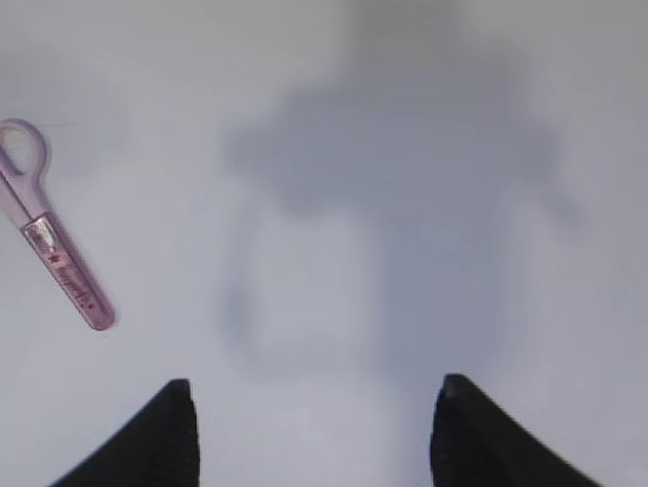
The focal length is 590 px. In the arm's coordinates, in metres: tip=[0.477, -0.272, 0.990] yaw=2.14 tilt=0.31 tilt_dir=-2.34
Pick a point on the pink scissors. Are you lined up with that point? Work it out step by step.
Pink scissors: at (29, 217)
Where the gripper would land: (332, 271)
Error right in the image ≈ -0.162 m
Error up in the image ≈ 0.027 m
Image right, in the arm's axes = (cos(yaw), sin(yaw)) = (cos(2.14), sin(2.14)) = (-0.539, 0.842)
Image up, in the arm's axes = (-sin(yaw), cos(yaw)) = (-0.842, -0.539)
Move = error right * image right + error up * image up = -0.162 * (-0.539, 0.842) + 0.027 * (-0.842, -0.539) = (0.065, -0.151) m
New position = tip + move = (0.477, -0.272) + (0.065, -0.151) = (0.542, -0.423) m
Distance to move = sqrt(0.065^2 + (-0.151)^2) = 0.164 m
Lined up (within 0.02 m)? 0.164 >= 0.02, so no
